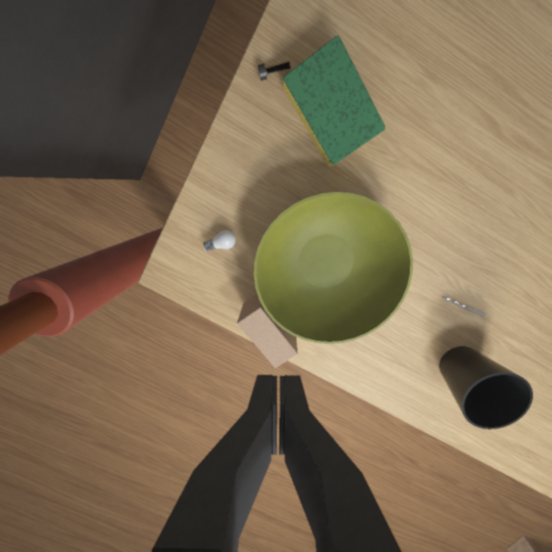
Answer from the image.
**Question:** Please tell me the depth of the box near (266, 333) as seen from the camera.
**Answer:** around 36.1 centimeters

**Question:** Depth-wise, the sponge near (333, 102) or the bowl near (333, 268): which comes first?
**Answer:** the sponge

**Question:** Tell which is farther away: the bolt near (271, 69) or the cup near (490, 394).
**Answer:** the cup

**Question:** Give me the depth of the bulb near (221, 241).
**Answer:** around 36.6 centimeters

